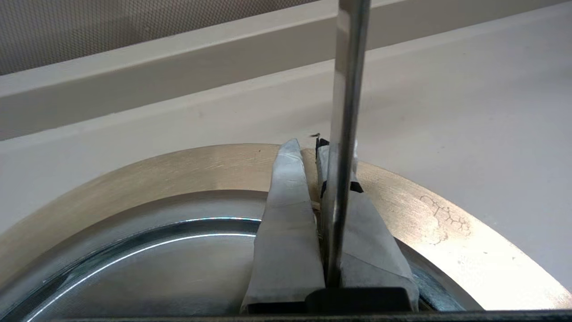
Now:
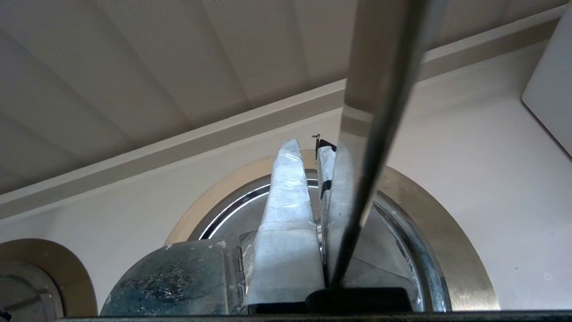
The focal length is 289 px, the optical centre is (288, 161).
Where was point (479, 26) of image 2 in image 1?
out of view
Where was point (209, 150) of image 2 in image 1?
[18, 127]
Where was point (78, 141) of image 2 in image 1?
out of view
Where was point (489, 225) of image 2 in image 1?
out of view
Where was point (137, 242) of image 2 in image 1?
out of view
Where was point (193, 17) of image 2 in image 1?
out of view
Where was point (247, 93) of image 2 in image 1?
out of view
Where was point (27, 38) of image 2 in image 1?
out of view
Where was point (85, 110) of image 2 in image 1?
out of view
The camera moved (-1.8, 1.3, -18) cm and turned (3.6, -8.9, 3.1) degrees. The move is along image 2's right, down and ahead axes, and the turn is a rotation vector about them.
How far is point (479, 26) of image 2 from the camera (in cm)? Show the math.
In image 1: out of view, so can't triangulate
Depth ≈ 30.3 cm
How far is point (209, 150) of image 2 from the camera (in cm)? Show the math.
In image 1: (18, 127)
Lens distortion: small
Corrected for the turn = (18, 127) rotated by (-3.6, 8.9, -3.1) degrees = (92, 160)
Disparity in x = 92 − 209 = -117 px
Pixels from centre = 92 − 288 = -196 px
Depth = (focal length × move right − pixels from centre × move ahead) ÷ disparity = (289 × (-1.8) − (-196) × (-18)) ÷ (-117) = (-520.2 − 3528) ÷ (-117) = -4048.2 ÷ (-117) = 34.6 cm
